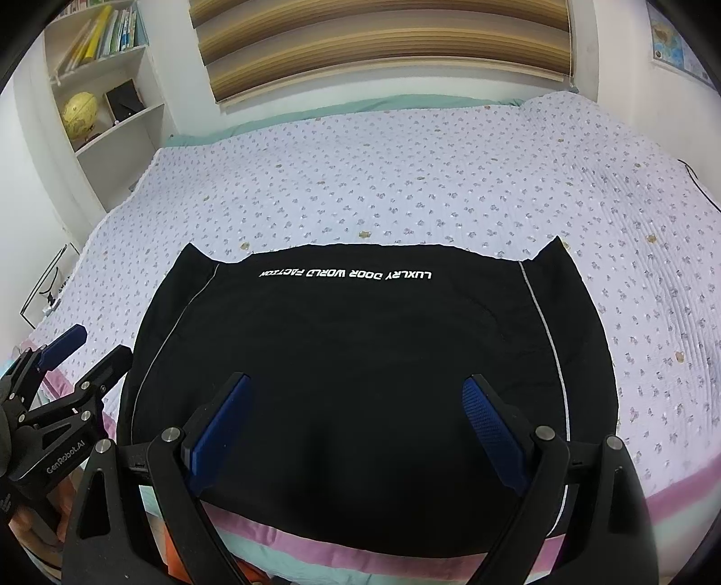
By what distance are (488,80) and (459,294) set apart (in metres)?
0.975

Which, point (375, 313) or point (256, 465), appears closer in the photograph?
point (256, 465)

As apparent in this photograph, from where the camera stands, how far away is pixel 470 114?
2.263ft

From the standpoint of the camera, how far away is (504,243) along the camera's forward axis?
40.7 centimetres

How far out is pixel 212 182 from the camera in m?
0.742

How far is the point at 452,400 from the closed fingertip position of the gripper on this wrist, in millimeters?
93

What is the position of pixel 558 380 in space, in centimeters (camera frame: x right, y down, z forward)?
(15.9, 6.4, 17.9)

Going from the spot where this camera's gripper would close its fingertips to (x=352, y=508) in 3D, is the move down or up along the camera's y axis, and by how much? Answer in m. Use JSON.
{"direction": "down", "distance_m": 0.099}

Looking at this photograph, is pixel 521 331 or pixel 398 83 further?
pixel 398 83

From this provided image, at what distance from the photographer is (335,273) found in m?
0.273

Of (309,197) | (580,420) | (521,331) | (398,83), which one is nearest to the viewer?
(580,420)

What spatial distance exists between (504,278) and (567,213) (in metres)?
0.325

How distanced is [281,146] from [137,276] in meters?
0.608

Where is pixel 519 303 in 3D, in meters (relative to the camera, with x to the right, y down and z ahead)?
(0.154, 0.002, 0.241)

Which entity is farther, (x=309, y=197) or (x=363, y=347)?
(x=309, y=197)

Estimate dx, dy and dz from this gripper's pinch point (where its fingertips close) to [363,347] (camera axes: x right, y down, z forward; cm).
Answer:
(0.0, 0.0, 9.0)

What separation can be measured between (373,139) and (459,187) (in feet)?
1.179

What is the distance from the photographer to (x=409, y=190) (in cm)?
54.0

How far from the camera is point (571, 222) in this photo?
0.392 m

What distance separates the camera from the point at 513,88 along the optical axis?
26.33 inches

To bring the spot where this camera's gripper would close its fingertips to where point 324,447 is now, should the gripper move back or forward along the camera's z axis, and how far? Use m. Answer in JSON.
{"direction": "forward", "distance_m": 0.043}

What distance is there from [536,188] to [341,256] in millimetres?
471

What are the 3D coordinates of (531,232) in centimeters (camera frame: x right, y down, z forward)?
(29.0, -11.9, 40.3)

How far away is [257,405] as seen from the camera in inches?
7.81

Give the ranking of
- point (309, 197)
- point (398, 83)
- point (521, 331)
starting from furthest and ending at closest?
1. point (398, 83)
2. point (309, 197)
3. point (521, 331)

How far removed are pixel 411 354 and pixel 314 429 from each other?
0.093m

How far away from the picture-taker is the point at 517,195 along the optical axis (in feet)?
1.546
